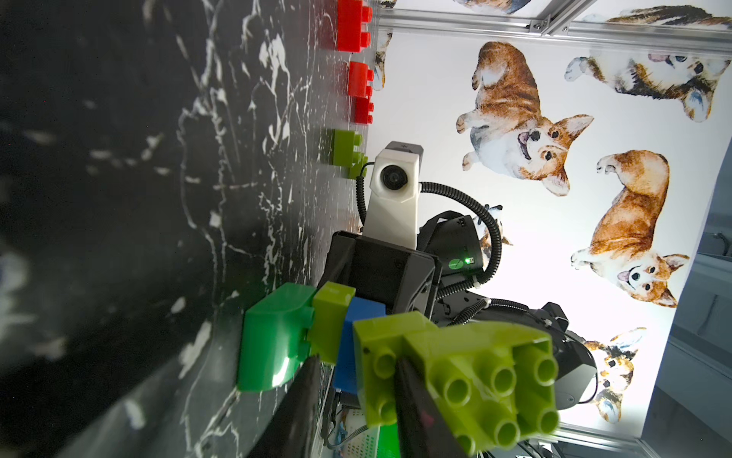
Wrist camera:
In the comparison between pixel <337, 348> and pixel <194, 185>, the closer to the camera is pixel <194, 185>.
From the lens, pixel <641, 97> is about 66.0 cm away.
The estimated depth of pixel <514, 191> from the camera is 72.3 cm.
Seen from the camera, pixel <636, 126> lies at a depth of 67.1 cm.
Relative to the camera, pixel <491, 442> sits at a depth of 8.2 cm.
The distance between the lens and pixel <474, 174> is 72.6 cm.
